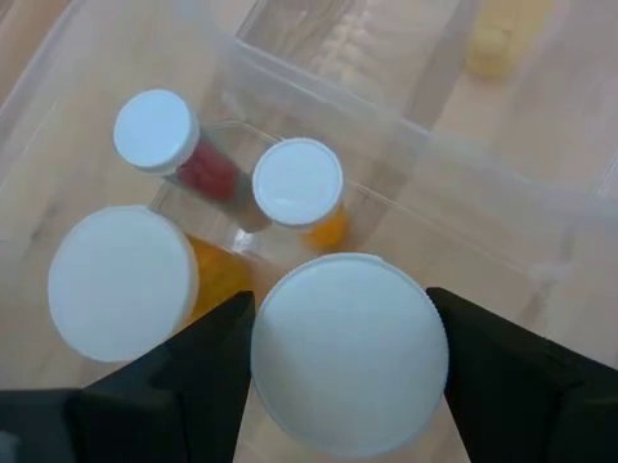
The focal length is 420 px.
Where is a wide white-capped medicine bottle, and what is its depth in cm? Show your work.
Location: (349, 354)
Endpoints: (250, 355), (448, 355)
Span in pixels = 448 - 250 = 198 px
True span ≈ 4.3 cm
Depth = focal length × true span / span in pixels = 420 × 4.3 / 198 = 9.1 cm
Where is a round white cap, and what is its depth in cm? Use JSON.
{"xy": [269, 373], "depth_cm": 9.1}
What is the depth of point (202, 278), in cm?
13.0
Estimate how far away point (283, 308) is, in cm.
9.3
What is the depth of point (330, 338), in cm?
9.0
